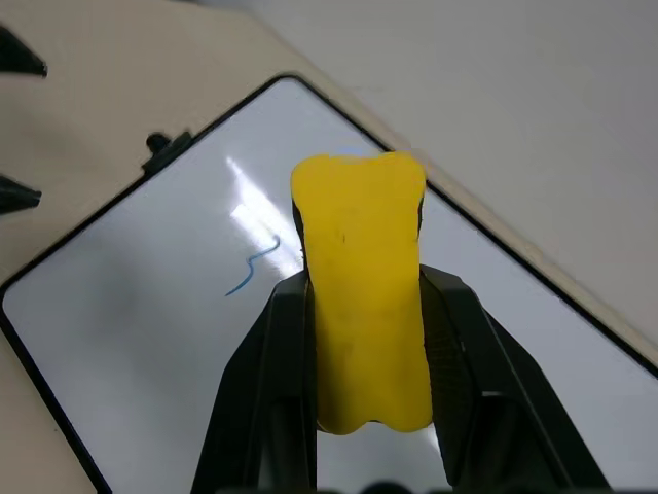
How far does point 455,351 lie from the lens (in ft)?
0.221

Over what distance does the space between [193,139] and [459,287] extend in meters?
0.184

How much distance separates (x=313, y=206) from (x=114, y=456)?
0.149m

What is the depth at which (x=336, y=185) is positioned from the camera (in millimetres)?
98

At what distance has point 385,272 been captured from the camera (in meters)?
0.089

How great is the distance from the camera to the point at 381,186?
98 millimetres

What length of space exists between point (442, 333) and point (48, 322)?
19.1 cm

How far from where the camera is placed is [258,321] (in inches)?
2.97

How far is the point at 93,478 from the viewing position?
0.166 m

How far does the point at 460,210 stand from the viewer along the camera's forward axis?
20.5 centimetres

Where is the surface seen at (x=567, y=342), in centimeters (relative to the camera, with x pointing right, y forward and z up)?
(10.8, 17.9, -4.3)

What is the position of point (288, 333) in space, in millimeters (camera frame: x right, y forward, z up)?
(-6, 70, -15)

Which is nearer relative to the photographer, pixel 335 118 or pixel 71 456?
pixel 71 456

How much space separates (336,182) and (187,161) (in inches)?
5.65

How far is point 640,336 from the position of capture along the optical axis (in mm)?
182

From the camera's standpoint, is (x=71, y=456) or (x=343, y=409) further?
(x=71, y=456)

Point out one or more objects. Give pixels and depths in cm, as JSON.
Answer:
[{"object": "eraser", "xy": [360, 287], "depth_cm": 8.8}]

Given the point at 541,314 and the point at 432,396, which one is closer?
the point at 432,396
